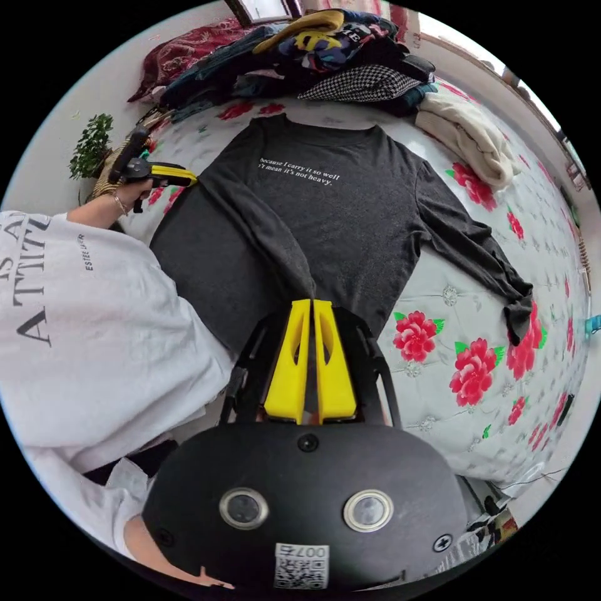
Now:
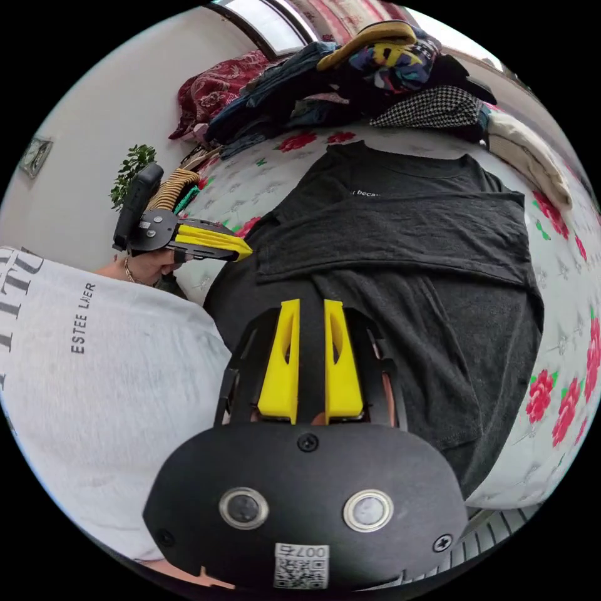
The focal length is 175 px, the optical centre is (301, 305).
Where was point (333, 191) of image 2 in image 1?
[242, 160]
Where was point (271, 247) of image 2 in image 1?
[192, 205]
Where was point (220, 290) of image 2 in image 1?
[157, 240]
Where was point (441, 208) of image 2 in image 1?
[321, 170]
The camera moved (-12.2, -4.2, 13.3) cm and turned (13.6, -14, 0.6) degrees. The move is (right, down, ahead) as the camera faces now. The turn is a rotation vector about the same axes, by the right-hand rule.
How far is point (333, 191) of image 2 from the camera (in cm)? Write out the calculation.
In image 1: (242, 160)
Lens distortion: too large to triangulate
Estimated depth ≈ 30.6 cm
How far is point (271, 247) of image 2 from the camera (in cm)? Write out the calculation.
In image 1: (192, 205)
Lens distortion: too large to triangulate
Estimated depth ≈ 33.1 cm
